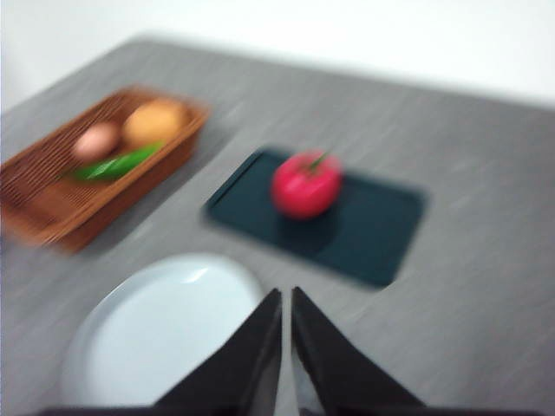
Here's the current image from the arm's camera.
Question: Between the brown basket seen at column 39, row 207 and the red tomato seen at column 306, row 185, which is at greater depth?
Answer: brown basket

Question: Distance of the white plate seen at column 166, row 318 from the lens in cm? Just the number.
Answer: 41.8

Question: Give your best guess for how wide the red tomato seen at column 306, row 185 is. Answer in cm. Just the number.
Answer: 8.5

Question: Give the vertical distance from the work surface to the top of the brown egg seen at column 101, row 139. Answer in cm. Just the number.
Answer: 5.6

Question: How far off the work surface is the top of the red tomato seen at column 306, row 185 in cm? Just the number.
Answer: 7.0

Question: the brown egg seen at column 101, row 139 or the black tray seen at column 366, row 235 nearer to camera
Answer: black tray

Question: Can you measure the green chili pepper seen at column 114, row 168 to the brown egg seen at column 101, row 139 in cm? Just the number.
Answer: 6.0

